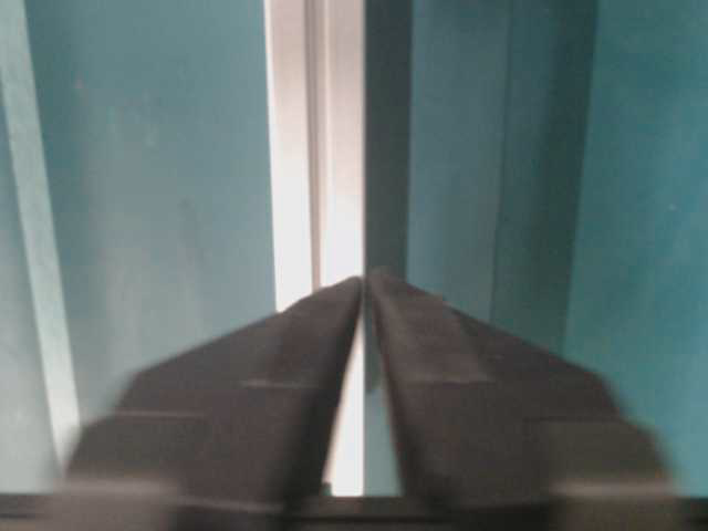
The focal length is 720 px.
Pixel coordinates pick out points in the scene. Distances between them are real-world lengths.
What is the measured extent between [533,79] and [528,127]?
18 millimetres

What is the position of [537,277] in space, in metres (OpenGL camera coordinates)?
(0.079, -0.001, -0.304)

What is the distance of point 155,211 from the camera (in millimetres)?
282

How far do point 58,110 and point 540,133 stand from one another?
184 mm

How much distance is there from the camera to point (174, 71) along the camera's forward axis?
10.40 inches

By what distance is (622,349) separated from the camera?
1.042ft

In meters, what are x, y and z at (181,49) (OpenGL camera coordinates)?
(-0.061, 0.083, -0.262)

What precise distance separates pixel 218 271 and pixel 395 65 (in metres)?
0.107

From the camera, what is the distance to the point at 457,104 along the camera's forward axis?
27.7cm

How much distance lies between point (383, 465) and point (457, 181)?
133 millimetres

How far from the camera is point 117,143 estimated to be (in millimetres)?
272

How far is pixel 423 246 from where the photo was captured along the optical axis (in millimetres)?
295

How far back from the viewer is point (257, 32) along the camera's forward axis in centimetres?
26.1

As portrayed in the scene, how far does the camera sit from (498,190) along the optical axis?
0.290 meters

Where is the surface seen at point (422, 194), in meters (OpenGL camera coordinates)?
(0.029, 0.033, -0.288)

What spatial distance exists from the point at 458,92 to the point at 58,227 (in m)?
0.164

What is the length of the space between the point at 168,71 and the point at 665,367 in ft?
0.805

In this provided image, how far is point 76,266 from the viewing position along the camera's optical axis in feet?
0.940
